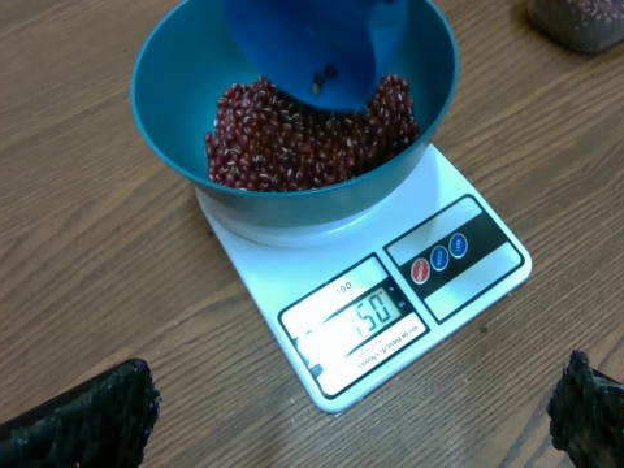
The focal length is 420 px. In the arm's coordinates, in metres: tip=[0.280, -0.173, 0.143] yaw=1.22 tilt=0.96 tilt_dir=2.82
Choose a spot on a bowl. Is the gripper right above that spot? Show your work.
Bowl: pixel (193, 63)
Going straight down, the gripper lands at: (372, 432)
Error right in the picture ≈ -0.105 m
Error up in the picture ≈ 0.197 m
Picture right, in the arm's axes = (cos(yaw), sin(yaw)) = (cos(1.22), sin(1.22)) = (0.344, 0.939)
Picture up, in the arm's axes = (-sin(yaw), cos(yaw)) = (-0.939, 0.344)
Move = error right · picture right + error up · picture up = -0.105 · (0.344, 0.939) + 0.197 · (-0.939, 0.344) = (-0.221, -0.031) m
Goal = tip + move = (0.280, -0.173) + (-0.221, -0.031) = (0.059, -0.204) m
Length of the move = √((-0.221)² + (-0.031)²) = 0.223 m
Lined up (within 0.02 m)? 0.223 ≥ 0.02, so no
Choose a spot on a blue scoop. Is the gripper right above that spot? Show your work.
Blue scoop: pixel (319, 44)
Going straight down, the gripper lands at: (372, 432)
Error right in the picture ≈ -0.023 m
Error up in the picture ≈ 0.166 m
Picture right, in the arm's axes = (cos(yaw), sin(yaw)) = (cos(1.22), sin(1.22)) = (0.344, 0.939)
Picture up, in the arm's axes = (-sin(yaw), cos(yaw)) = (-0.939, 0.344)
Move = error right · picture right + error up · picture up = -0.023 · (0.344, 0.939) + 0.166 · (-0.939, 0.344) = (-0.164, 0.036) m
Goal = tip + move = (0.280, -0.173) + (-0.164, 0.036) = (0.116, -0.137) m
Length of the move = √((-0.164)² + 0.036²) = 0.168 m
Lined up (within 0.02 m)? 0.168 ≥ 0.02, so no
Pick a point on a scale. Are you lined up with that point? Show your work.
Scale: pixel (368, 284)
Going straight down, the gripper lands at: (372, 432)
Error right in the picture ≈ -0.002 m
Error up in the picture ≈ 0.078 m
Picture right, in the arm's axes = (cos(yaw), sin(yaw)) = (cos(1.22), sin(1.22)) = (0.344, 0.939)
Picture up, in the arm's axes = (-sin(yaw), cos(yaw)) = (-0.939, 0.344)
Move = error right · picture right + error up · picture up = -0.002 · (0.344, 0.939) + 0.078 · (-0.939, 0.344) = (-0.074, 0.025) m
Goal = tip + move = (0.280, -0.173) + (-0.074, 0.025) = (0.206, -0.148) m
Length of the move = √((-0.074)² + 0.025²) = 0.078 m
Lined up (within 0.02 m)? 0.078 ≥ 0.02, so no
